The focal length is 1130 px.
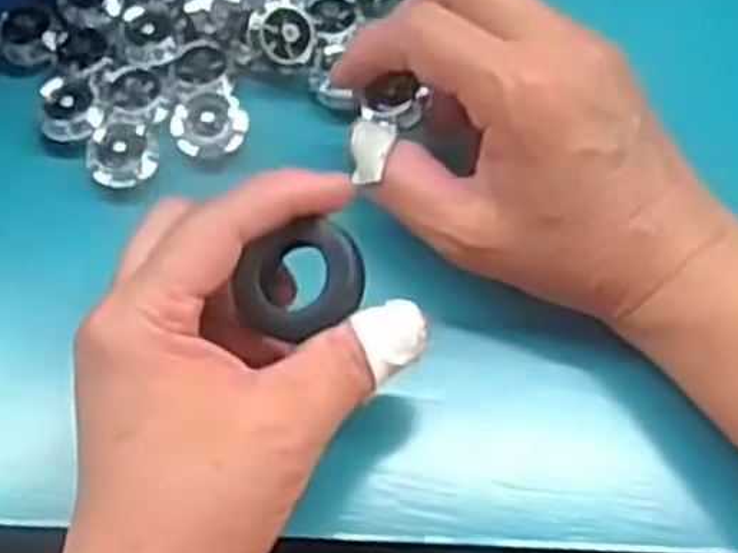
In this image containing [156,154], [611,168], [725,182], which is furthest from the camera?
[725,182]

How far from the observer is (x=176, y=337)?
30.1 cm

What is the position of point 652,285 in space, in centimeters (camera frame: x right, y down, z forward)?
(8.4, 0.3, 34.3)

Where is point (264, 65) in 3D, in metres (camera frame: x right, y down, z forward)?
(-0.038, -0.078, 0.411)

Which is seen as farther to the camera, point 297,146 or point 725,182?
point 725,182

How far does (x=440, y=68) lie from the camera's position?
0.343 m

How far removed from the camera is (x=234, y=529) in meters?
0.295

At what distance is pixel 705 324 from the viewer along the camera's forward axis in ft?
1.103

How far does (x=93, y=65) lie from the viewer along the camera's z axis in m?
0.412

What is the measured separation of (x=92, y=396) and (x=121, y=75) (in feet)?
0.497

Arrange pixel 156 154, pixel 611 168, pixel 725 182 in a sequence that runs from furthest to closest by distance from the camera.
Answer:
pixel 725 182
pixel 156 154
pixel 611 168

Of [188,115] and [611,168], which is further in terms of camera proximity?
[188,115]

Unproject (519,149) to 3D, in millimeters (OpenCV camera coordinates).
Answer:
(44, -37, 336)

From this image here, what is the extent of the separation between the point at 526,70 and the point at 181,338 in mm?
128

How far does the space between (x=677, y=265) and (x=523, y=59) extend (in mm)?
76

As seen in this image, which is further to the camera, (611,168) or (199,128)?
(199,128)

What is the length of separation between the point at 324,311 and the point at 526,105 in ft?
0.275

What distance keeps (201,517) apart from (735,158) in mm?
418

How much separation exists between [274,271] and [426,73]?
0.251 feet

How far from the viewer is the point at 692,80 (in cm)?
60.9

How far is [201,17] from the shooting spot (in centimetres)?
41.6

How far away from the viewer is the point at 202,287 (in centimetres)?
30.9

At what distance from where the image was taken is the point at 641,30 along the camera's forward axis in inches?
24.12
